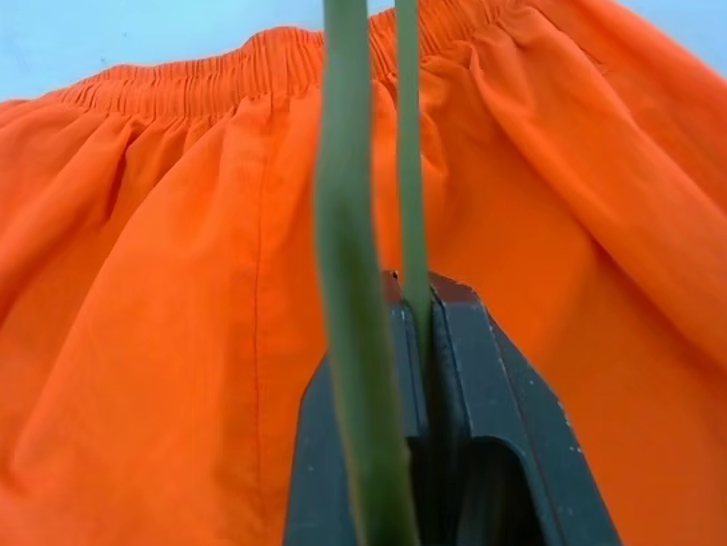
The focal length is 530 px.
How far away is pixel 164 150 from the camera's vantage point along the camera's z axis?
17.2cm

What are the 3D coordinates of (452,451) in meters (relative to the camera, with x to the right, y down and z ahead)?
(0.011, 0.021, 0.063)

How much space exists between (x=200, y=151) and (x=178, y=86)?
0.035 meters

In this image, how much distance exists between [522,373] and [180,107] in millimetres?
154

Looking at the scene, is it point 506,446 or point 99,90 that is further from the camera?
point 99,90

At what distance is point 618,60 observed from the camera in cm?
15.9

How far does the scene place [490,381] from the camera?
6.7 centimetres

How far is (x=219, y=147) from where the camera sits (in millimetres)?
166

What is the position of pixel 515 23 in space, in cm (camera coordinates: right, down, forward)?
(4.9, -8.0, 16.7)

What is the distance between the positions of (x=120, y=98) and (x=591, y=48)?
158 mm

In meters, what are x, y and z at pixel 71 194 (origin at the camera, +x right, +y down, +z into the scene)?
(-0.091, -0.025, 0.162)

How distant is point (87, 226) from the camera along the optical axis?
164 millimetres

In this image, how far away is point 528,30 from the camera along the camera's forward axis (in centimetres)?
16.4

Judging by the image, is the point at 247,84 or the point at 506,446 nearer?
the point at 506,446

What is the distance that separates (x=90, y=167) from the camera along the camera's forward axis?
165mm

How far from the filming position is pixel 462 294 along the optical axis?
0.256 feet

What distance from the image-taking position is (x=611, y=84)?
0.157 metres

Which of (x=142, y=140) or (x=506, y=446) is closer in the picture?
(x=506, y=446)

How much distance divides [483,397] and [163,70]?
174mm

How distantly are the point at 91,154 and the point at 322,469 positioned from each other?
14.8cm

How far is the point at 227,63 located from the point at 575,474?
17.0 centimetres
